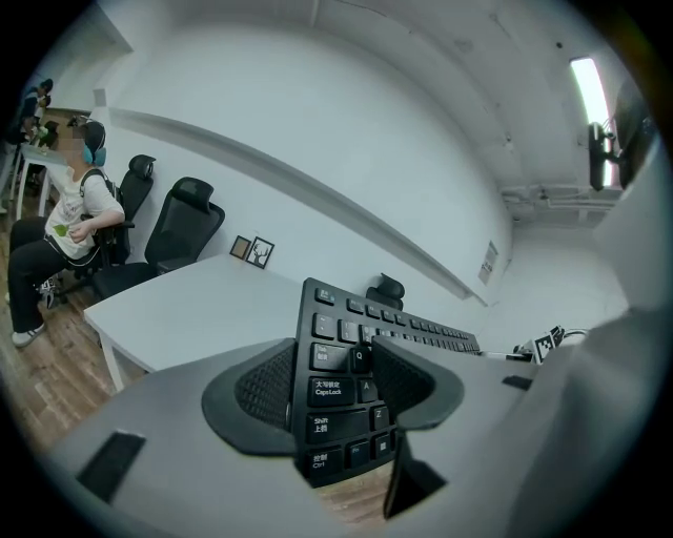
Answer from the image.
Q1. I need to know which is nearer the camera, point (425, 167) or point (321, 402).
A1. point (321, 402)

Q2. Say the depth of point (329, 120). [centimeters]
A2. 57.8cm

Q3. Find the depth of point (400, 363). [centimeters]
A3. 6.8cm

Q4. i need the depth for point (366, 335)
[centimeters]
A4. 10.7cm

Q5. How far is point (329, 120) away from point (366, 335) (centimeters)?
A5. 86.5cm

